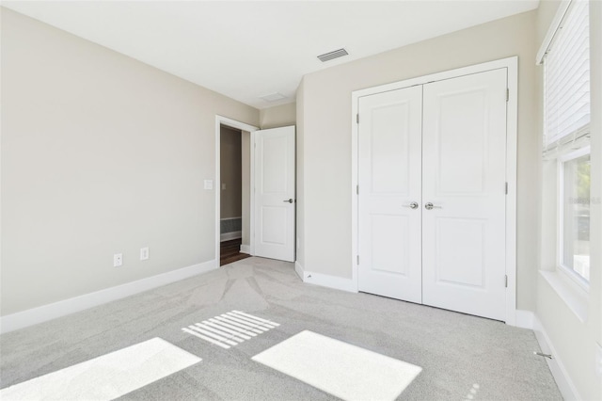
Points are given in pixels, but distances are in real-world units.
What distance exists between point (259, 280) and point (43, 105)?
2.57 meters

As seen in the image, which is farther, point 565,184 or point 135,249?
point 135,249

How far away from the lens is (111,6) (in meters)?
2.06

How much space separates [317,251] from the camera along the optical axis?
10.5 ft

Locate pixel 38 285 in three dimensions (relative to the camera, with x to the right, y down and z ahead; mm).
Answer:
(-2128, 689, 2236)

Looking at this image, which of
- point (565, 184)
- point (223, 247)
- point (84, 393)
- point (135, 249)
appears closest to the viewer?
point (84, 393)

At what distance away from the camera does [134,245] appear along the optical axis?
2902 mm

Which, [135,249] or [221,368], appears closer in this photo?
[221,368]

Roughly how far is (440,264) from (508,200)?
29.6 inches

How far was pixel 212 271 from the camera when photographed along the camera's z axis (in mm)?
3684

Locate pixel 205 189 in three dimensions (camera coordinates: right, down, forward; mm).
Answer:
(-1275, -145, 3691)

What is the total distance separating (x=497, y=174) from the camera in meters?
2.24

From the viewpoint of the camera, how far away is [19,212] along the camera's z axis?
2127mm

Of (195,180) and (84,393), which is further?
(195,180)

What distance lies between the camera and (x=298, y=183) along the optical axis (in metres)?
3.65

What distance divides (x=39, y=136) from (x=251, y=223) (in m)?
2.81

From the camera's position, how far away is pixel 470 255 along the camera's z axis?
2.36 m

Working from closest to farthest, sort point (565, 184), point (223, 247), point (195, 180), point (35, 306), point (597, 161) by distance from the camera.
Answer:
point (597, 161) < point (565, 184) < point (35, 306) < point (195, 180) < point (223, 247)

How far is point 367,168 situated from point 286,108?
208 cm

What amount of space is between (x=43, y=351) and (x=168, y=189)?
1814mm

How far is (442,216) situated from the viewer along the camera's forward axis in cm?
246

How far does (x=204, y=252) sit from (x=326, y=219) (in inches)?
68.5

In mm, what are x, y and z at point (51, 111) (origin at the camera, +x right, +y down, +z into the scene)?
(-2072, -738, 2293)
